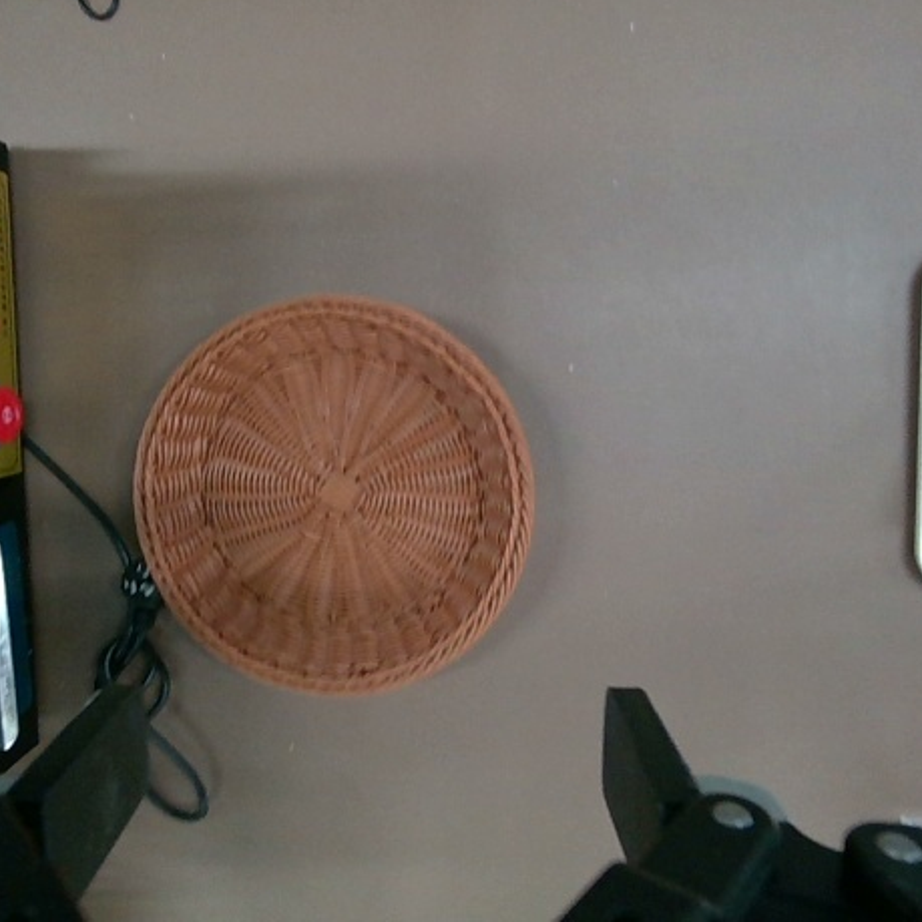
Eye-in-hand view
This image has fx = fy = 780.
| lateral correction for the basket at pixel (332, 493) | Left. |
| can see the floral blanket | NO. |
